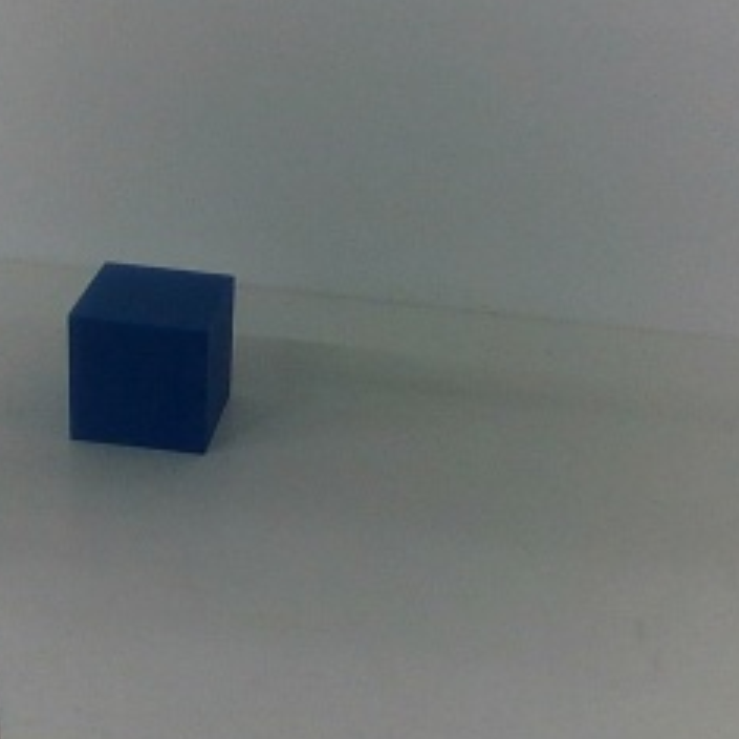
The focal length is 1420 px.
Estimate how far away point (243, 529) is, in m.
0.475
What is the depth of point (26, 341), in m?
0.596
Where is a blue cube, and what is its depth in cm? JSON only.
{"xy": [152, 360], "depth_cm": 50.0}
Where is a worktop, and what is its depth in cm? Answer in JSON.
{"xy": [608, 592], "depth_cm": 45.7}
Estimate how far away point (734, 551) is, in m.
0.487
